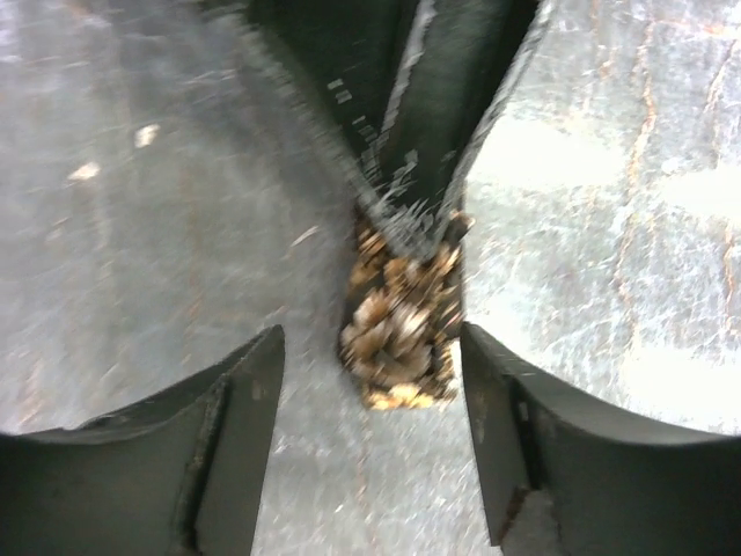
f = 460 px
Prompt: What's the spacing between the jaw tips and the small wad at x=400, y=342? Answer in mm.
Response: ~11 millimeters

